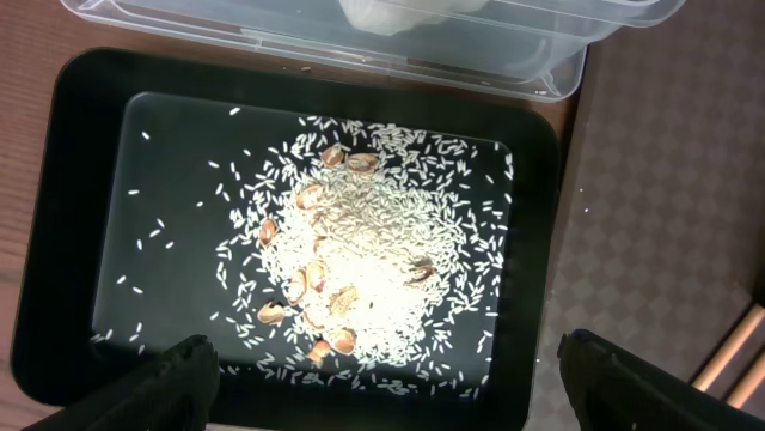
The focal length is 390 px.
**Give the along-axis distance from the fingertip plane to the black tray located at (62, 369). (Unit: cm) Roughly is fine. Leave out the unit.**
8

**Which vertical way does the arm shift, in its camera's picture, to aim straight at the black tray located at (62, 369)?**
down

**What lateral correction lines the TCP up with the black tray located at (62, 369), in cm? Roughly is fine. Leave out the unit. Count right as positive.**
-18

